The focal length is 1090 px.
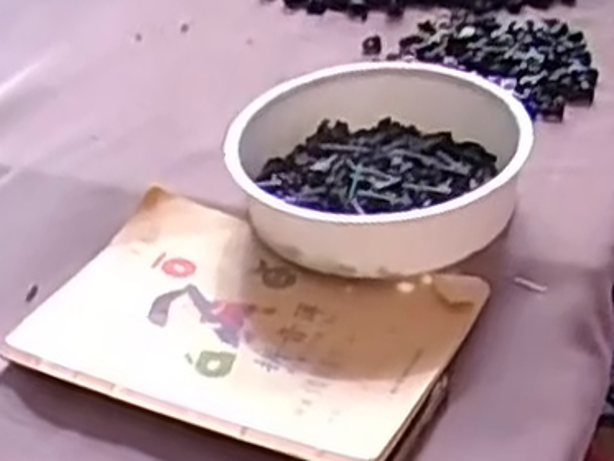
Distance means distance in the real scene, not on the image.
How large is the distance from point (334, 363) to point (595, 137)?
0.806 ft

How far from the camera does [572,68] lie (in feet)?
2.412

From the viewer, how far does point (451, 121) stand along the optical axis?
671 mm

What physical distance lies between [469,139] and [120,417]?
0.930 feet

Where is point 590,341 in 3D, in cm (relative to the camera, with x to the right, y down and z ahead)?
(14.1, 5.5, 53.9)

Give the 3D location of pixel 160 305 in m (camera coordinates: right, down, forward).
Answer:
(-0.077, 0.039, 0.570)

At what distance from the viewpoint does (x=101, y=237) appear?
638 millimetres

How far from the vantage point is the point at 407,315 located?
0.556m

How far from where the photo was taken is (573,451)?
18.98 inches

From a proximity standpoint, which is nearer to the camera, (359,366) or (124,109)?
(359,366)

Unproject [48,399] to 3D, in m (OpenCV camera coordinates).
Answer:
(-0.127, 0.083, 0.534)

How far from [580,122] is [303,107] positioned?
176 mm

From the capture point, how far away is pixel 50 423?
1.725 feet

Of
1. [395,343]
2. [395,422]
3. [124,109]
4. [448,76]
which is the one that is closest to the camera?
[395,422]

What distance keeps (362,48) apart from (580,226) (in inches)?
10.62

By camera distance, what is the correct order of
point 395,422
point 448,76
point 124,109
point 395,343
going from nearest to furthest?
point 395,422
point 395,343
point 448,76
point 124,109

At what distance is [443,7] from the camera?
0.838m

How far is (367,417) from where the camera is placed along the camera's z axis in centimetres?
49.3

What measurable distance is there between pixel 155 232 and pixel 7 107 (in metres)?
0.181

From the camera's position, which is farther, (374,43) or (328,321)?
(374,43)

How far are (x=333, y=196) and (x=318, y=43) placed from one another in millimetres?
257

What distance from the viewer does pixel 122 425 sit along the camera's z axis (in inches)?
20.31

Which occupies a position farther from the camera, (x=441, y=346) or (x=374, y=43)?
(x=374, y=43)
